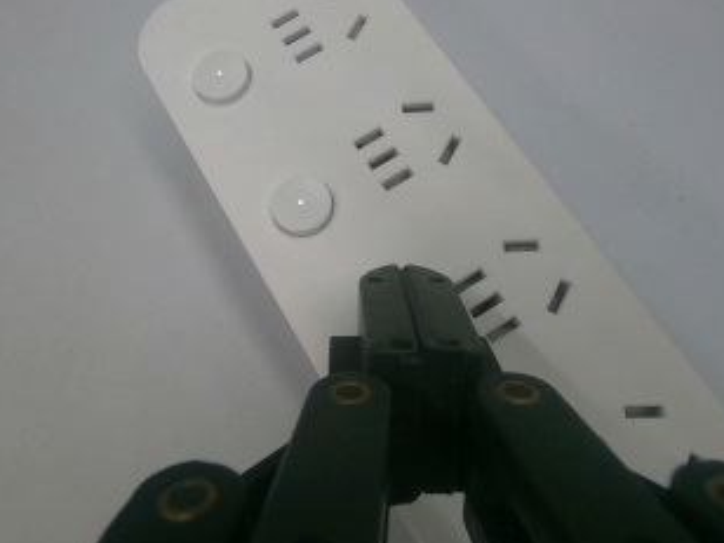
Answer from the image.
Query: To grasp the round button near 302,203, what opening width is needed? Use a full sentence.
Result: The width of the round button near 302,203 is 1.4 centimeters.
